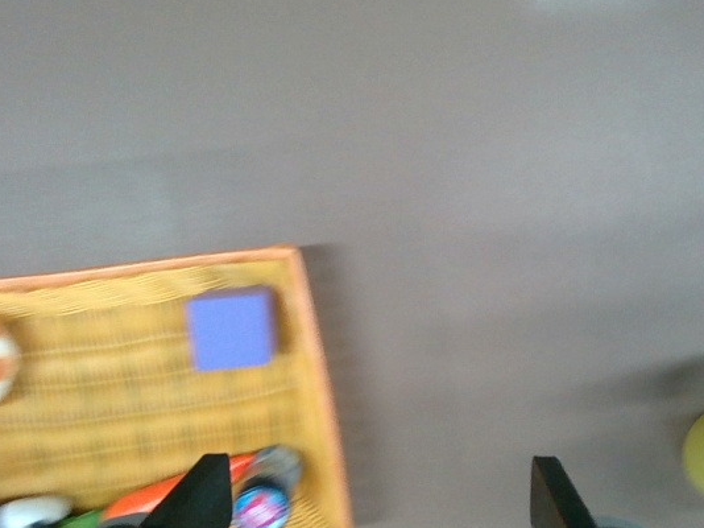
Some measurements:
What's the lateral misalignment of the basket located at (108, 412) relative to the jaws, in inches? 11.0 in to the left, roughly.
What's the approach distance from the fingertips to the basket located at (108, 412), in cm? It's 31.2 cm.
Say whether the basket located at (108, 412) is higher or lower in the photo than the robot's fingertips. The basket located at (108, 412) is higher in the photo.
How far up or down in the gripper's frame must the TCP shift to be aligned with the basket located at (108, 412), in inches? It's 3.1 in down in the gripper's frame.
